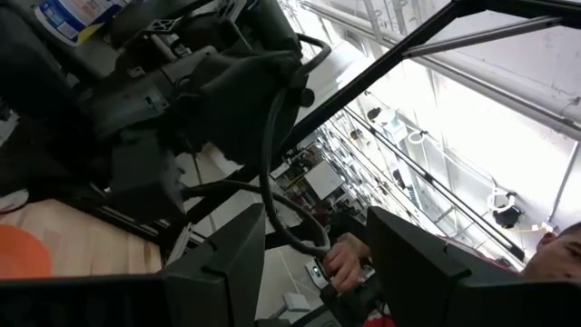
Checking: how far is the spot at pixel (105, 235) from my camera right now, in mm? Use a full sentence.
Looking through the camera, the spot at pixel (105, 235) is about 657 millimetres away.
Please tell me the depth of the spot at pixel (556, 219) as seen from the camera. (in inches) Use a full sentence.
In camera coordinates, the spot at pixel (556, 219) has a depth of 150.1 inches.
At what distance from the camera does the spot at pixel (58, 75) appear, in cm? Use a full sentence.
Looking through the camera, the spot at pixel (58, 75) is about 17.0 centimetres away.
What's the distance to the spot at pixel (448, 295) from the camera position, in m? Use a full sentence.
Looking through the camera, the spot at pixel (448, 295) is about 0.060 metres away.
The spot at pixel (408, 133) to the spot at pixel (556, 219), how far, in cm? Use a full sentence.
Measured point to point, the spot at pixel (408, 133) and the spot at pixel (556, 219) are 234.7 centimetres apart.
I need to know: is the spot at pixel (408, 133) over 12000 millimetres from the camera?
No
